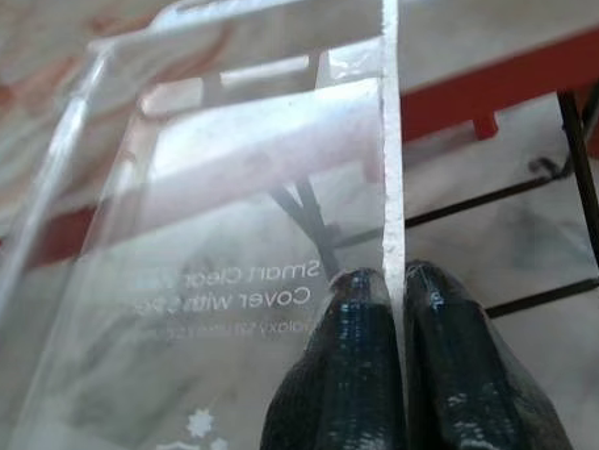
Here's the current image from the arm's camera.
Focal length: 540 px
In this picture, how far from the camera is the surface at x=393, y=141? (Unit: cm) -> Approximately 12.3cm
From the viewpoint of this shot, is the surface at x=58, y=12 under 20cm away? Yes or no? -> No
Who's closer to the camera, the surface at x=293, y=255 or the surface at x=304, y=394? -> The surface at x=304, y=394
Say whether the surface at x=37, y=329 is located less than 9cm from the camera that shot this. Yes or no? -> No
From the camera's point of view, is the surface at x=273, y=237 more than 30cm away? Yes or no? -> No
